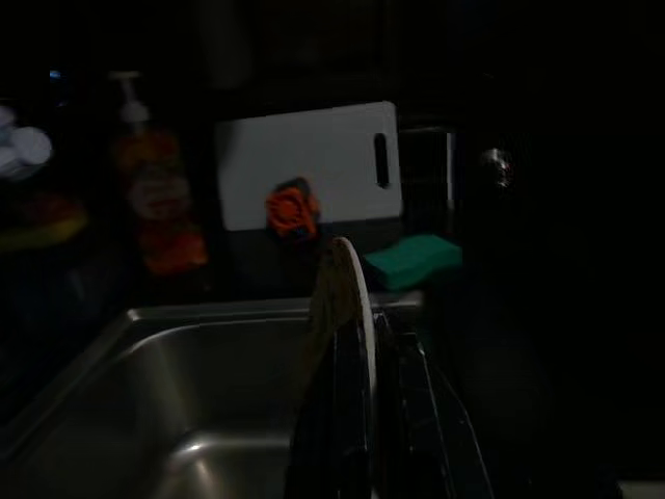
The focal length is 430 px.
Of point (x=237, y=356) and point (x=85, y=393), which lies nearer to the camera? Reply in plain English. Point (x=85, y=393), it seems.
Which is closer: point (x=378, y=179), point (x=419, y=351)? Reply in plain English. Point (x=419, y=351) is nearer the lens.
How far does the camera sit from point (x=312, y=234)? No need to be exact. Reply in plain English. Point (x=312, y=234) sits about 62 centimeters away.
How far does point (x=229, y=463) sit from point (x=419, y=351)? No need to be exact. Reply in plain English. Roughly 55 centimeters.
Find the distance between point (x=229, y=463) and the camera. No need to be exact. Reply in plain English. Depth: 54 centimeters.
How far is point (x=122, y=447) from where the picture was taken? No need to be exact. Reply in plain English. Roughly 47 centimeters.
